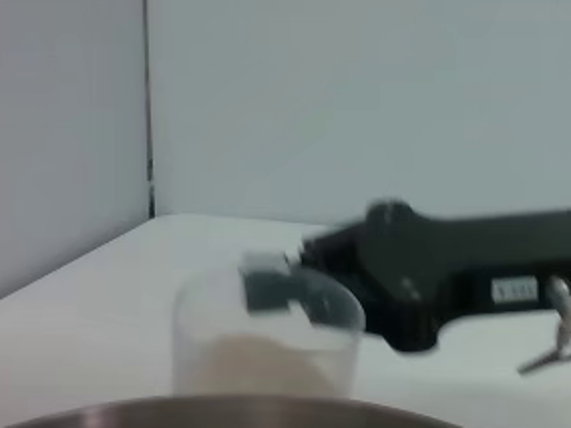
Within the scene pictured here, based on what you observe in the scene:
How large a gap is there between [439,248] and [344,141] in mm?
412

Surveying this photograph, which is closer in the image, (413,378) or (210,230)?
(413,378)

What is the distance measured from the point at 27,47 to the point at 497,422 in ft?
1.268

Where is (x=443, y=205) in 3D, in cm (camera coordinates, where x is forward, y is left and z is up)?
(88.5, -11.4, 0.6)

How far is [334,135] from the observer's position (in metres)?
0.898

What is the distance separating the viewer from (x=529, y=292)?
485mm

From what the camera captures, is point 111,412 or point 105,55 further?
point 105,55

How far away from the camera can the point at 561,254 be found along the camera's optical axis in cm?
48.2

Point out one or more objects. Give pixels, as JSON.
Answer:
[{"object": "cup", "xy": [268, 328]}]

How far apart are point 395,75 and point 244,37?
11.7cm

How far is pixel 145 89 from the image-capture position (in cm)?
92.8

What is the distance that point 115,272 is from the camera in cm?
82.1

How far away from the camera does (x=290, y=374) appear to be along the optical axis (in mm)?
444

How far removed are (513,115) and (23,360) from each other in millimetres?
380

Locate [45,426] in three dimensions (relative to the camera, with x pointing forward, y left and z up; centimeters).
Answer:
(37.5, 7.2, -6.4)

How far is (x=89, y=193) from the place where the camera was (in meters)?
0.866

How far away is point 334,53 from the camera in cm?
88.1

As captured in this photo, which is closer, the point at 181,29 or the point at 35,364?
the point at 35,364
